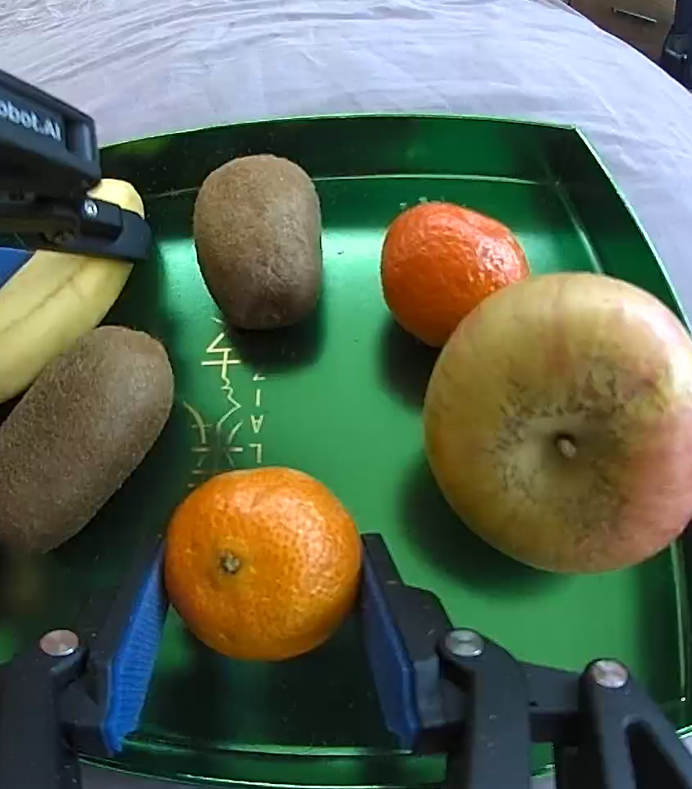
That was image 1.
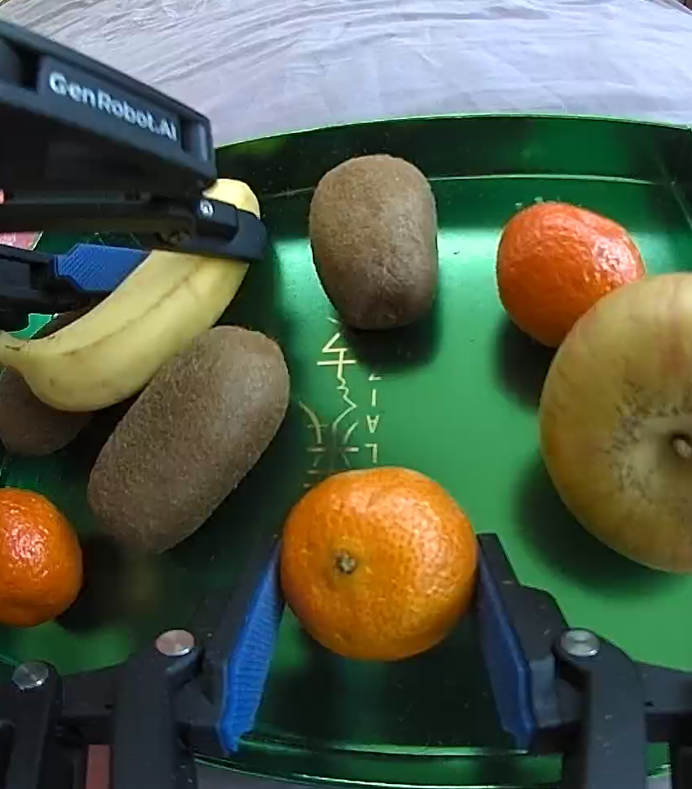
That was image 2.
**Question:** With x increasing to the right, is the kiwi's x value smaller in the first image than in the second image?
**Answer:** yes

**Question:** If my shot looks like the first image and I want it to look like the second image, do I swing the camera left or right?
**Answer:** left

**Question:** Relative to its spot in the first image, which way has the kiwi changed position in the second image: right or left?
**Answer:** right

